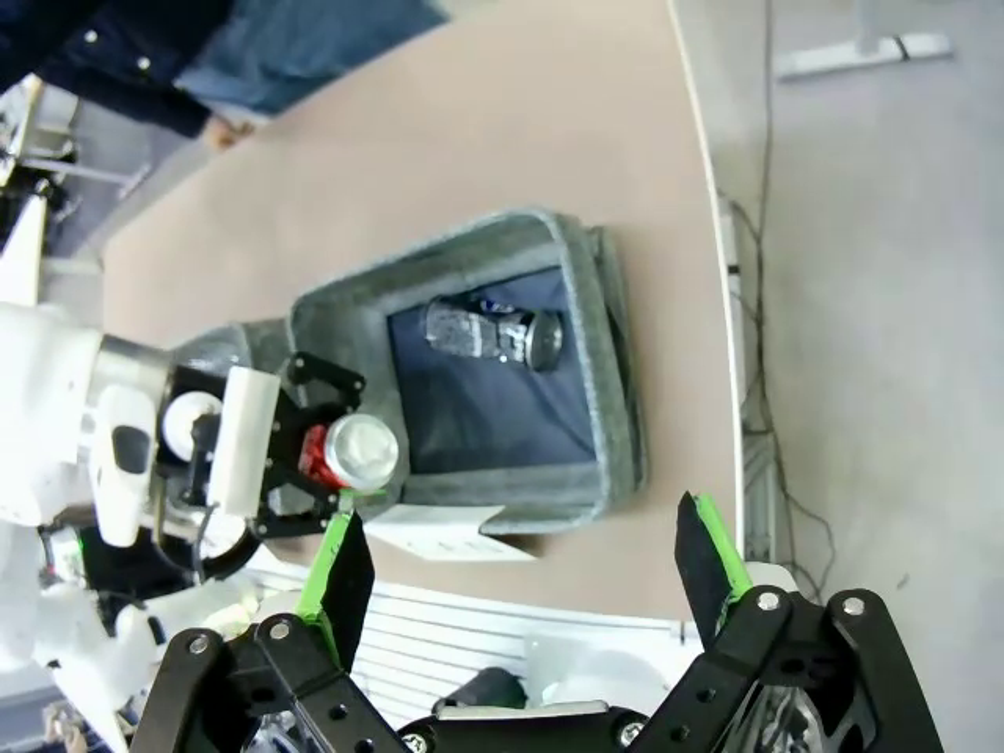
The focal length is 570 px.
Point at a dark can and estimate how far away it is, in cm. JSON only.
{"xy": [476, 328], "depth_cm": 46.4}
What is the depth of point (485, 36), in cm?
51.4
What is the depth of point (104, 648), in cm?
73.9
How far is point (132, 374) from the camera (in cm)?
28.9
